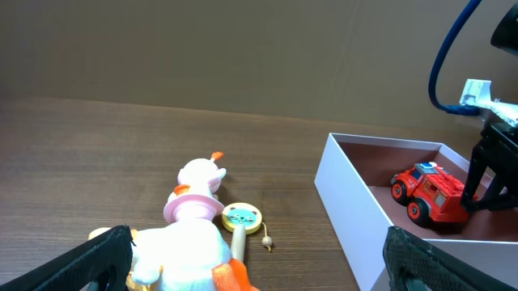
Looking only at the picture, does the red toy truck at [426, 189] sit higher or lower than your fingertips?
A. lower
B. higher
B
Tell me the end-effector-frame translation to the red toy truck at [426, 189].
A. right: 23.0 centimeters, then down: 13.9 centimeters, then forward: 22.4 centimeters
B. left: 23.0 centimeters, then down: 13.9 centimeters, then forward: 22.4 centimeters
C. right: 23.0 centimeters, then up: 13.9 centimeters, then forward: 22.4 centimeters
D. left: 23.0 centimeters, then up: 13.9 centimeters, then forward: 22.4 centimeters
A
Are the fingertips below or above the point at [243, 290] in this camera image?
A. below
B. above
B
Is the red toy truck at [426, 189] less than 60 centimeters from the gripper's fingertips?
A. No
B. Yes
B
